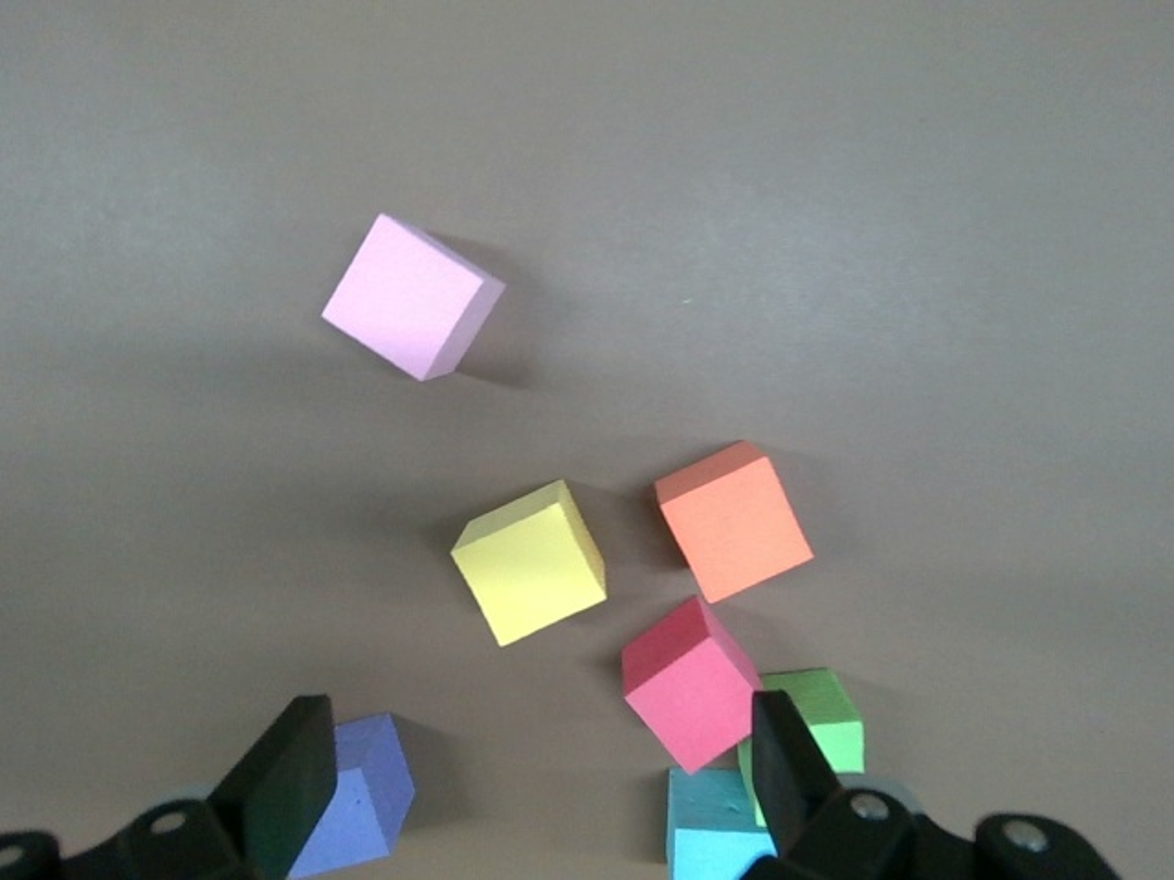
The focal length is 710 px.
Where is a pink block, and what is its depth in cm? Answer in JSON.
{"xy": [413, 301], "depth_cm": 34.8}
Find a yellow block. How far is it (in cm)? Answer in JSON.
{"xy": [527, 558], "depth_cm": 37.2}
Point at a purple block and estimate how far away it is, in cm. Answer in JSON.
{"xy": [356, 833], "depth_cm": 40.2}
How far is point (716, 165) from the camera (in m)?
0.39
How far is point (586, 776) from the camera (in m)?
0.46
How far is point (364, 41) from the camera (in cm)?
38.7
